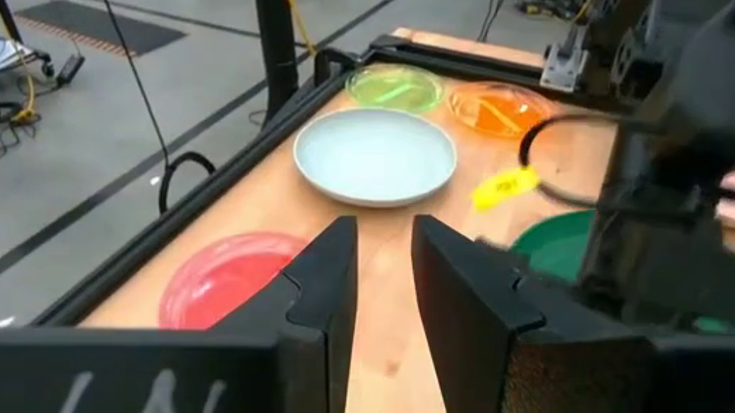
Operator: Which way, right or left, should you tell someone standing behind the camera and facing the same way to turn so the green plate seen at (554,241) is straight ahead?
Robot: right
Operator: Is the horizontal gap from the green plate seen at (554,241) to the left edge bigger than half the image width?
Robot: yes
